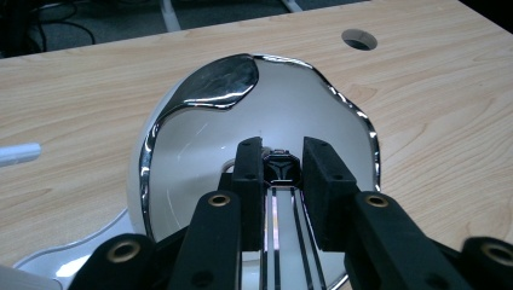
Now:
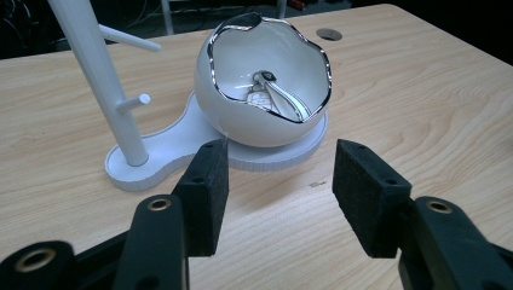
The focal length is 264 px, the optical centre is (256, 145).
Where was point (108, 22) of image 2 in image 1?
out of view
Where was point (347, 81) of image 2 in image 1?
[386, 123]
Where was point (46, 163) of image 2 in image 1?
out of view
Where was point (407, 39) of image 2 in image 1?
[465, 48]
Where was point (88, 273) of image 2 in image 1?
on the gripper
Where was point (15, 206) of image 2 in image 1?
out of view
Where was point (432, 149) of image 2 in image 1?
out of view
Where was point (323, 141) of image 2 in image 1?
hidden
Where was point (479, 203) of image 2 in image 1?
out of view
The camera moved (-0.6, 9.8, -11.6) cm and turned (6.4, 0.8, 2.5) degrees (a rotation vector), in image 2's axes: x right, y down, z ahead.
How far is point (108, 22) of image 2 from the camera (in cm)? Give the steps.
In image 1: out of view, so can't triangulate
Depth by eye ≈ 154.9 cm
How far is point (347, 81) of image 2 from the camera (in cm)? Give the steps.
In image 1: (386, 123)
Lens distortion: small
With the camera's turn undone = (386, 123) rotated by (-6.4, -0.8, -2.5) degrees = (380, 147)
Parallax in y = 147 - 81 = 66 px
Pixels from centre = 147 - 145 = 2 px
Depth = (focal length · move down - pixels from centre · move ahead) / parallax = (264 · 9.8 - 2 · (-11.6)) / 66 = (2587.2 - (-23.2)) / 66 = 2610.4 / 66 = 39.6 cm
